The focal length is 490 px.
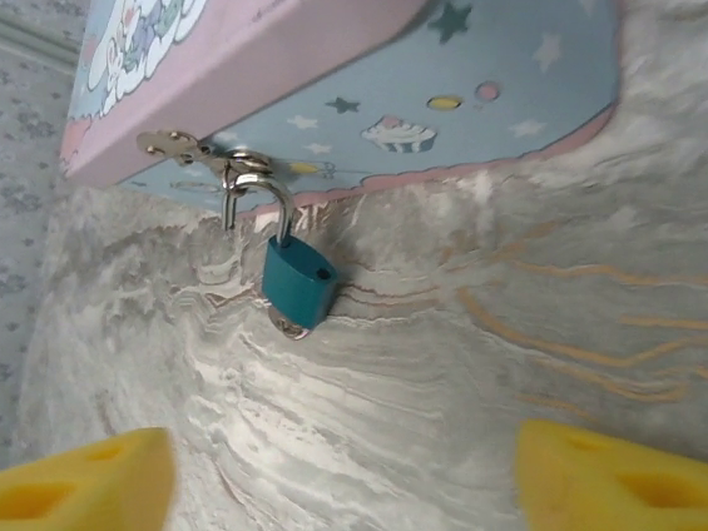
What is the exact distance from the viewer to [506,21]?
0.256ft

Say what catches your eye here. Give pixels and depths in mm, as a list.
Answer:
- padlock (300, 278): 147 mm
- hasp (193, 148): 123 mm

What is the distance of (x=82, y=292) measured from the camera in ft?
1.372

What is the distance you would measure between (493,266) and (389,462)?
6.1cm

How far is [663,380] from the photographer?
0.297ft

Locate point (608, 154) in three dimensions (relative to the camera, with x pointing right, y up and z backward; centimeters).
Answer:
(5.4, 2.4, -10.5)

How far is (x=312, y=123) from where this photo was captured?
0.109m

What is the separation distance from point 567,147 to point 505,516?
8.3 centimetres

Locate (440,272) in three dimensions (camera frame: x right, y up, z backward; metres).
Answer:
(0.023, -0.002, -0.133)

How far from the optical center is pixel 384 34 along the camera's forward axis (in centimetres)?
7.4

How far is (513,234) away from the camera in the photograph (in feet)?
0.389

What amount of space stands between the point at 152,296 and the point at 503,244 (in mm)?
233

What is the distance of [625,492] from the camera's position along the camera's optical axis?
2.61 inches

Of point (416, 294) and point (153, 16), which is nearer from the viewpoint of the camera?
point (153, 16)

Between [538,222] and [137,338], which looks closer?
[538,222]

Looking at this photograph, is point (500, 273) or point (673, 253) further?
point (500, 273)

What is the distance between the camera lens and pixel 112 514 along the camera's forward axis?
7.1cm

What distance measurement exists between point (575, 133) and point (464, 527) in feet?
0.305
